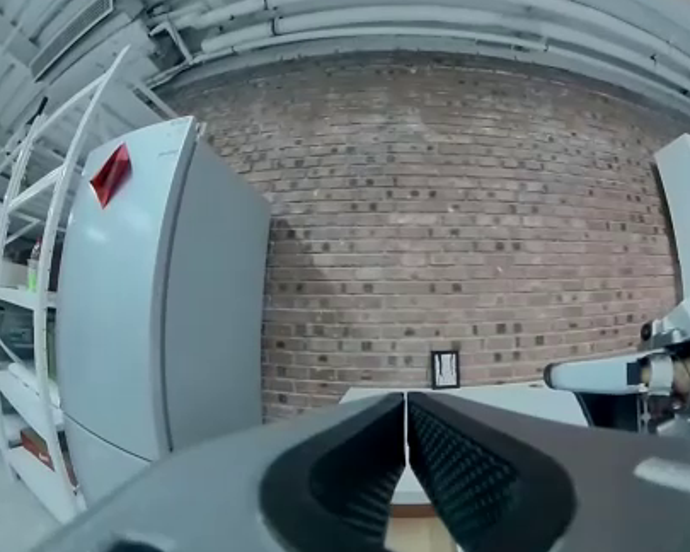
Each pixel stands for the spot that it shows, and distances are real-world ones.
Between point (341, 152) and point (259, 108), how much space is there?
616 mm

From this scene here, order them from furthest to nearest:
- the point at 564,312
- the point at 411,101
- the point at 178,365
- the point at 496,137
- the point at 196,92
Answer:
the point at 196,92, the point at 411,101, the point at 496,137, the point at 564,312, the point at 178,365

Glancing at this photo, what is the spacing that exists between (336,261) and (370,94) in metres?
0.91

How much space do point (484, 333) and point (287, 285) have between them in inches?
33.77

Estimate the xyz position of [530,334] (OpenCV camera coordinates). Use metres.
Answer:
(0.763, 0.257, 0.877)

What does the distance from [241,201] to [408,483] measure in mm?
940

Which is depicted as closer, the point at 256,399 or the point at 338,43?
the point at 256,399

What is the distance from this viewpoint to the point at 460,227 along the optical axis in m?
1.00

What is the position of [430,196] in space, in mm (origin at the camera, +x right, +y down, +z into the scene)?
(363, -350, 1041)

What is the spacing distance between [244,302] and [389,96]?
1195mm

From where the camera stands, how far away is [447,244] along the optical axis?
1.00m

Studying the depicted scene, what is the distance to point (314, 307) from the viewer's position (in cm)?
108.6

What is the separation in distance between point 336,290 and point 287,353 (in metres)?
0.34

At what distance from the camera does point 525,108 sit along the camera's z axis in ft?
3.24

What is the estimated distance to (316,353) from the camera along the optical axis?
106.0cm

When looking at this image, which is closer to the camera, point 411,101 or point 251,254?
point 251,254

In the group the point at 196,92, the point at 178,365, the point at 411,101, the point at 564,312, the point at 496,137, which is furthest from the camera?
the point at 196,92

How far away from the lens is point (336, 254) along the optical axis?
3.594ft

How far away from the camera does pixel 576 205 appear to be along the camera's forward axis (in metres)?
0.88

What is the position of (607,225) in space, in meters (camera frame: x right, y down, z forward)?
(1.259, -0.247, 0.831)

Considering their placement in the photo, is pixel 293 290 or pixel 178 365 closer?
pixel 178 365

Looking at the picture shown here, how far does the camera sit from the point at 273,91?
1.31 meters

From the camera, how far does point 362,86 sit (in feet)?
3.91
